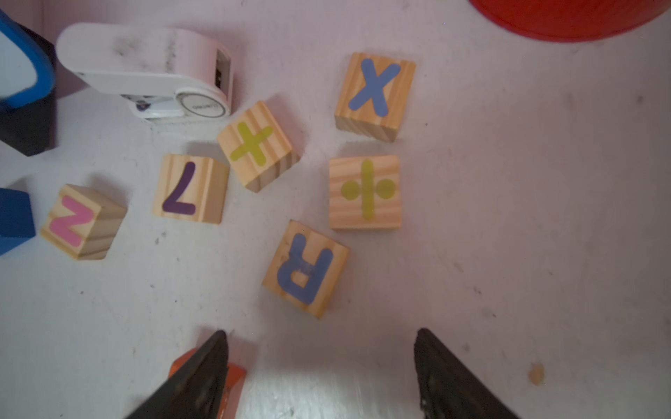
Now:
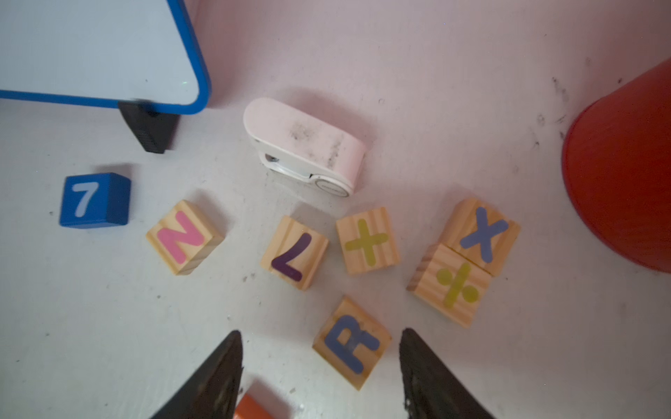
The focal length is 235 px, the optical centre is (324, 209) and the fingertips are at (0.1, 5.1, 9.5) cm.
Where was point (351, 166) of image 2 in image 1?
[200, 64]
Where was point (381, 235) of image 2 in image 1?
[265, 129]
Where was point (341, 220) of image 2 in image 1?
[220, 134]
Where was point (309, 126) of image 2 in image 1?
[133, 37]
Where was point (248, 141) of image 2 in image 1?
[122, 104]
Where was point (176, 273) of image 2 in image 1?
[78, 258]
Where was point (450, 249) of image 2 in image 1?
[342, 116]
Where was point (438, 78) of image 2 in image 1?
out of view
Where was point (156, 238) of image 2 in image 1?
[50, 231]
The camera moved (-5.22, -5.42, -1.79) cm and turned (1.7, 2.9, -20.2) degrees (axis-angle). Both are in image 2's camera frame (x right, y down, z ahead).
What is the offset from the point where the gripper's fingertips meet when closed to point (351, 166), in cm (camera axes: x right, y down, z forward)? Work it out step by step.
Match in image 1: (200, 64)
Lens distortion: small
Without the rotation = (200, 64) rotated by (-1.7, -2.9, 20.2) degrees = (245, 35)
Parallax in y = 35 - 166 = -131 px
Pixels from centre = 35 - 209 = -174 px
Depth = (focal length × move down - pixels from centre × move ahead) / parallax = (235 × (-5.42) - (-174) × (-1.79)) / (-131) = (-1273.7 - 311.46) / (-131) = -1585.16 / (-131) = 12.1 cm
Right of the camera = (x - centre x) × depth / focal length = (351 - 324) × 12.1 / 235 = 1.4 cm
Down from the camera = (y - centre y) × depth / focal length = (166 - 209) × 12.1 / 235 = -2.2 cm
From the fingertips = (right, down, depth) - fingertips = (1.4, -2.2, 12.1) - (0.1, 5.1, 9.5) = (1.3, -7.3, 2.6) cm
Between the fingers? no
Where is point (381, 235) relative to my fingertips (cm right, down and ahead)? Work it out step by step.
Match in image 1: (265, 129)
Lens distortion: small
Without the rotation = (265, 129) rotated by (-1.7, -2.9, 20.2) degrees = (283, 118)
Parallax in y = 118 - 235 = -117 px
Pixels from centre = 118 - 209 = -91 px
Depth = (focal length × move down - pixels from centre × move ahead) / parallax = (235 × (-5.42) - (-91) × (-1.79)) / (-117) = (-1273.7 - 162.89) / (-117) = -1436.59 / (-117) = 12.3 cm
Right of the camera = (x - centre x) × depth / focal length = (381 - 324) × 12.3 / 235 = 3.0 cm
Down from the camera = (y - centre y) × depth / focal length = (235 - 209) × 12.3 / 235 = 1.4 cm
From the fingertips = (right, down, depth) - fingertips = (3.0, 1.4, 12.3) - (0.1, 5.1, 9.5) = (2.9, -3.7, 2.8) cm
Between the fingers? no
